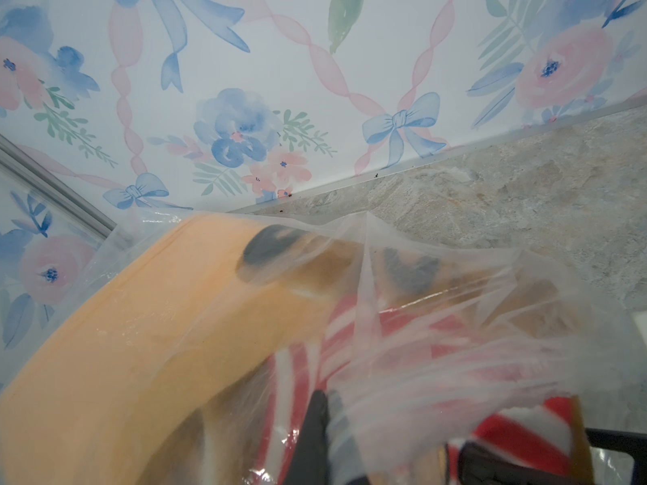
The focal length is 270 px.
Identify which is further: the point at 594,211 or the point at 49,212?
the point at 49,212

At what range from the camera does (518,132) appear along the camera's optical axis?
1.665ft

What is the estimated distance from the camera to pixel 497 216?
42.6 cm

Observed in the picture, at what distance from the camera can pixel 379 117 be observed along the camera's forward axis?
50.4cm

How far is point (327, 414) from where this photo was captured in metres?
0.079

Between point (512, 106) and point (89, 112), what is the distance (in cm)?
74.7

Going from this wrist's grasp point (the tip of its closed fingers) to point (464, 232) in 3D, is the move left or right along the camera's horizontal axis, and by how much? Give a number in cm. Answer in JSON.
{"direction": "right", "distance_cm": 22.1}

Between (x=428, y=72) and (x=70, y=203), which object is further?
(x=70, y=203)

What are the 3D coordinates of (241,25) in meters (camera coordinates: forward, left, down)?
(0.392, 0.117, -0.288)

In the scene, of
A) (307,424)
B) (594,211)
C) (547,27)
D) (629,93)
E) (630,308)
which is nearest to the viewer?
(307,424)

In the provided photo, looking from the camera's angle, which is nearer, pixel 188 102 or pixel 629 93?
pixel 188 102

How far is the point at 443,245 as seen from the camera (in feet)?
1.385

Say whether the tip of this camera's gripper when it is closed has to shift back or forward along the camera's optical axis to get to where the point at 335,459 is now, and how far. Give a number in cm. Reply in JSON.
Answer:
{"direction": "back", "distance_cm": 3.0}

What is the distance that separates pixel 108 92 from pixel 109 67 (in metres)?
0.041

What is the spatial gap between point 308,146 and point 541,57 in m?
0.413

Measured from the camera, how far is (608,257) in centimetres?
35.2

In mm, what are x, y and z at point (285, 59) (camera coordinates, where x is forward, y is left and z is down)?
(426, 59, -266)

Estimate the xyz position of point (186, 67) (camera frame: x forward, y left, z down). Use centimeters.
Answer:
(42.7, 21.1, -25.3)

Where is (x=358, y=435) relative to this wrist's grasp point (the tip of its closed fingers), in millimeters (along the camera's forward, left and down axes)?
(5, -12, 15)

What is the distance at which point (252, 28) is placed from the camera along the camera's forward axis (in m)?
0.395

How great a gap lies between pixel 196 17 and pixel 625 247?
25.51 inches

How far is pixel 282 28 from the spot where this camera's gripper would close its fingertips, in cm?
45.9

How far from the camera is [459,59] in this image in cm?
44.0

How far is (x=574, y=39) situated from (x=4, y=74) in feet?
2.874

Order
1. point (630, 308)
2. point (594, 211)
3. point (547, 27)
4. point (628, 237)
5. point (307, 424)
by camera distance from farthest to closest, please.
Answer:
1. point (547, 27)
2. point (594, 211)
3. point (628, 237)
4. point (630, 308)
5. point (307, 424)

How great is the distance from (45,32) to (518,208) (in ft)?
2.377

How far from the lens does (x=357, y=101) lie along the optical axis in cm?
47.9
